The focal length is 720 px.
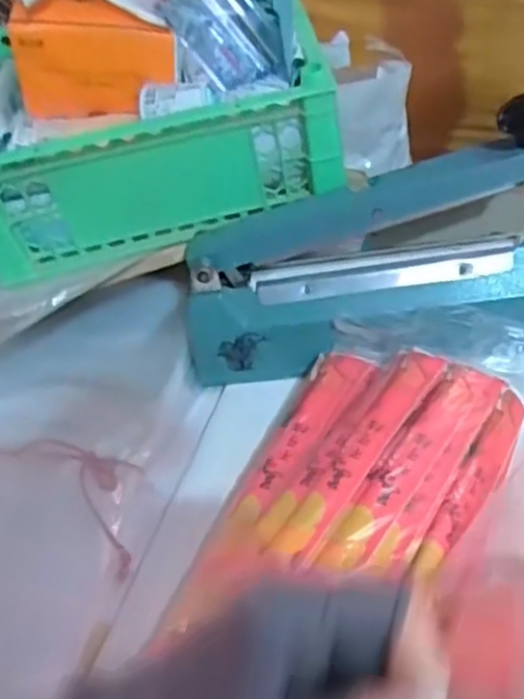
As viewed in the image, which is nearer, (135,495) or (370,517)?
(370,517)

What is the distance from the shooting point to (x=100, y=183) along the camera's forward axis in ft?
1.869

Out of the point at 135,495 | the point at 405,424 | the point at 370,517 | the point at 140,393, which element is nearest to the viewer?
the point at 370,517

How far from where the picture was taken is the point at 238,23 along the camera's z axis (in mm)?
586

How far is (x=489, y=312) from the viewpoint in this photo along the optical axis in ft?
1.820

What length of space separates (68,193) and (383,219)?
0.233 m

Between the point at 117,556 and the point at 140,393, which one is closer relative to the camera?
the point at 117,556

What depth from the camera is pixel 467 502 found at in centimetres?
46.0

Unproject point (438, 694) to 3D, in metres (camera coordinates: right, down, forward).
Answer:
(0.052, 0.102, 0.196)

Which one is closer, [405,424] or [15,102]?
[405,424]

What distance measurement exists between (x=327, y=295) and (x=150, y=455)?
0.187 m

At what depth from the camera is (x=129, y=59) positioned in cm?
59.6

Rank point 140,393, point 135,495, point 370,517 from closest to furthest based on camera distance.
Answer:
point 370,517 < point 135,495 < point 140,393

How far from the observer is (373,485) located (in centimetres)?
46.2

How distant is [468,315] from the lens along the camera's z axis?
0.556 meters

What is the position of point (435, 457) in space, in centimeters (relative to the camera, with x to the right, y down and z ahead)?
(11.9, 7.4, 47.3)

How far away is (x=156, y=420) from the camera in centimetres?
58.7

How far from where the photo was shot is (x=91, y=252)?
1.989ft

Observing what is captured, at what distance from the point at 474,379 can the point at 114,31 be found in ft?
1.228

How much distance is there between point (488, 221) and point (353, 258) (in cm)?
12.1

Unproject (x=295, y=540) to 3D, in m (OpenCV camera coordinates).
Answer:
(0.021, 0.122, 0.441)

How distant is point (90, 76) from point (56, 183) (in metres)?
0.097

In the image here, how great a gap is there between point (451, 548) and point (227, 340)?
25.1 cm
